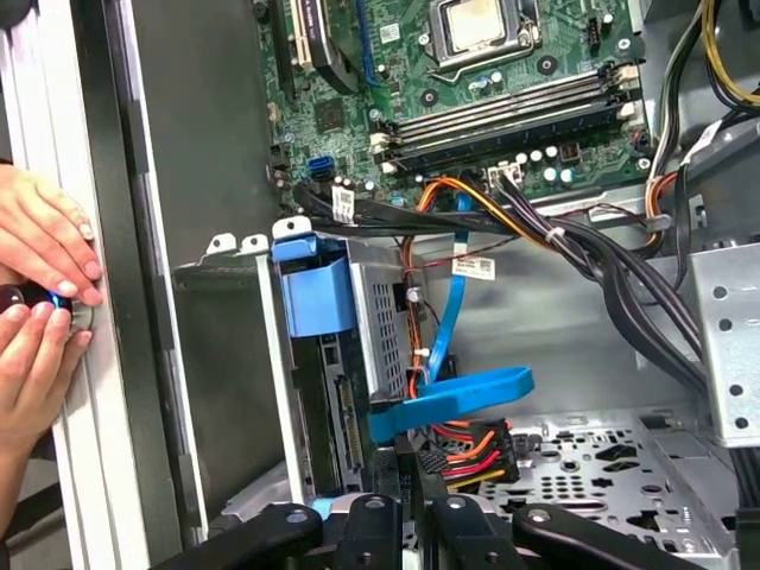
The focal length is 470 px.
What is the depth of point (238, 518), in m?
0.203
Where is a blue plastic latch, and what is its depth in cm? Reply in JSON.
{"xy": [317, 296], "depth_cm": 18.9}
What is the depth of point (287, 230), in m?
0.191
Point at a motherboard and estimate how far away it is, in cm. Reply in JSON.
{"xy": [394, 94], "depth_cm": 32.1}
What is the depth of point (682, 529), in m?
0.176
